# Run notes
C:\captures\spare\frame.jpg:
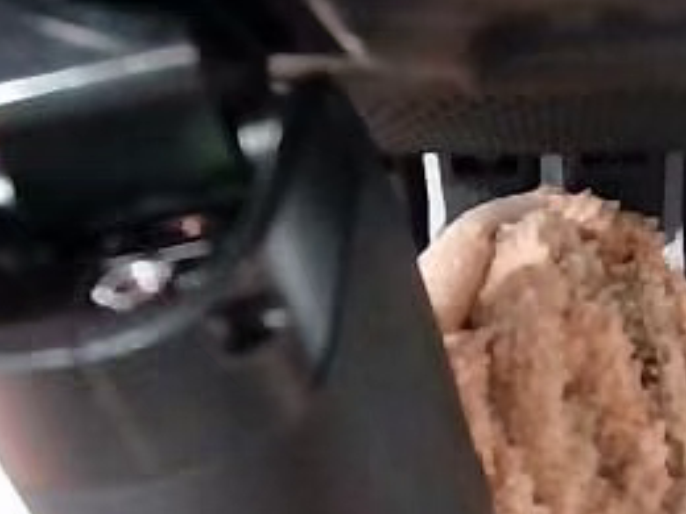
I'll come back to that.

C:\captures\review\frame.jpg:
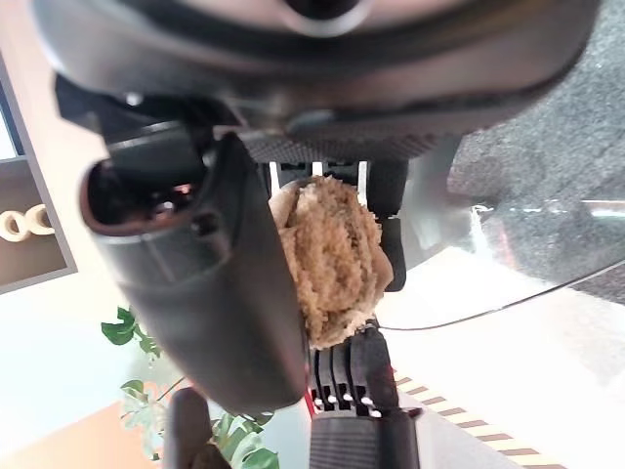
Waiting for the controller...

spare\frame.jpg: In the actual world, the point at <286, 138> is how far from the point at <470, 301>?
~4.4 cm
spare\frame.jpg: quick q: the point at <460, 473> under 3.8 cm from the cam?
No.
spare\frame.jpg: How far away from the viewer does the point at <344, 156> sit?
Approximately 6.5 cm.
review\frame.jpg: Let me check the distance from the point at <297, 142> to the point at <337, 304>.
6.0 cm or so.
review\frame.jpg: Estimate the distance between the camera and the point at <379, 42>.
4.3 cm.
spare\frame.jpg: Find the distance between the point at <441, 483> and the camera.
The depth is 7.4 cm.
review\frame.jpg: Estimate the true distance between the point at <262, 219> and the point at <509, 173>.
About 64.0 cm.
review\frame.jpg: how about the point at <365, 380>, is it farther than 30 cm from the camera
No.
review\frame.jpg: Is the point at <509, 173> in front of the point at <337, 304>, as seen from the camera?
No.
